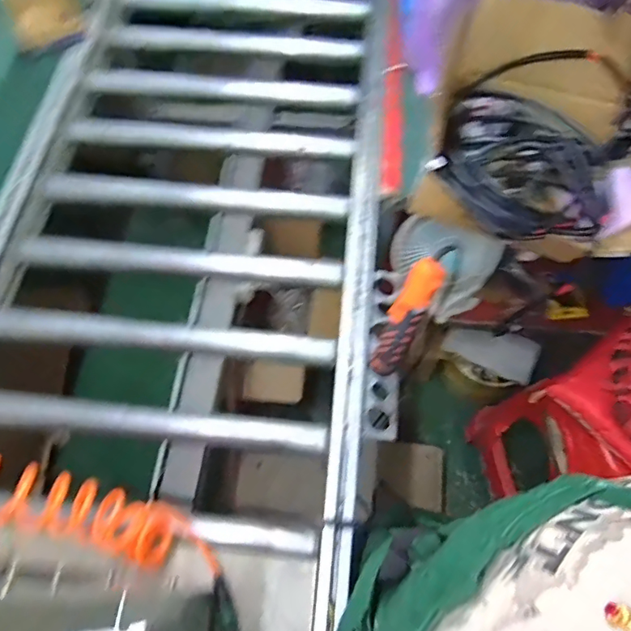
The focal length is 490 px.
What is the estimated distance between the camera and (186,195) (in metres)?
0.952

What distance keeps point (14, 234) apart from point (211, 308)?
376 mm

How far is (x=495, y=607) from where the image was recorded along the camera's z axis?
232 millimetres

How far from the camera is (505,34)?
87.1 centimetres

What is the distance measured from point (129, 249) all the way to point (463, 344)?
2.932 feet

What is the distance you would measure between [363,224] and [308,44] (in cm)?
50.3

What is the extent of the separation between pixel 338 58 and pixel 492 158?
19.69 inches

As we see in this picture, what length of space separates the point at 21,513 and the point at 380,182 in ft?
2.455

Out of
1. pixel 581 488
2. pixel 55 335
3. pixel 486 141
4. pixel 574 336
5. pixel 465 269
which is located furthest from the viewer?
pixel 574 336

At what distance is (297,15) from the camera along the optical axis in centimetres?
119.4

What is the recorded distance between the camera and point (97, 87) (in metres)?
1.026

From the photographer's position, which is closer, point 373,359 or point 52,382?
point 373,359

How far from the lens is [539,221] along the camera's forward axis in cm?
72.2

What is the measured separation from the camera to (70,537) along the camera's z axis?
20.41 inches

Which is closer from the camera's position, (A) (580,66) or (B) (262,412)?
(A) (580,66)

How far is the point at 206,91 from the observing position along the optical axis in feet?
3.713

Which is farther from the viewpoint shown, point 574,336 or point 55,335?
point 574,336

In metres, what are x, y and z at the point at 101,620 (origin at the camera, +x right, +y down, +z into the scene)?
(-0.129, 0.183, 0.272)

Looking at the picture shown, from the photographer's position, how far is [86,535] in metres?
0.532

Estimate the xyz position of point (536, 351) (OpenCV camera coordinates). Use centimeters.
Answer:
(58.6, 10.4, 131.5)

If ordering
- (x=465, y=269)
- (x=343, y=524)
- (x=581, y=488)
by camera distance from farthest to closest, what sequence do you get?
(x=465, y=269) → (x=343, y=524) → (x=581, y=488)

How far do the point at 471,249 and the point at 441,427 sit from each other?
0.610 meters

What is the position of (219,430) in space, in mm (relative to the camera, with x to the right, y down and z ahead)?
(-147, 178, 724)
